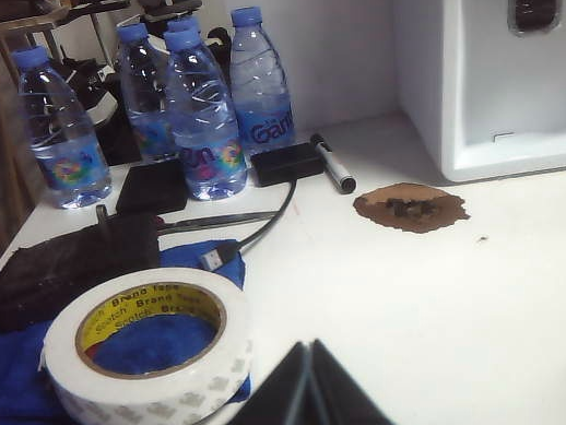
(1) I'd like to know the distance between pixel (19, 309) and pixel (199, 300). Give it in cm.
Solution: Around 12.1 cm.
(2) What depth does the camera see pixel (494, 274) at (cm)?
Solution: Around 34.1 cm.
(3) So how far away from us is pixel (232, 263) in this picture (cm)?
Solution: Around 37.6 cm.
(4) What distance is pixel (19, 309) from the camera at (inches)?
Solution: Around 13.1 in.
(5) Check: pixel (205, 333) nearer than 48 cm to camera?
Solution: Yes.
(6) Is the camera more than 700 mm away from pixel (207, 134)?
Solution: No.
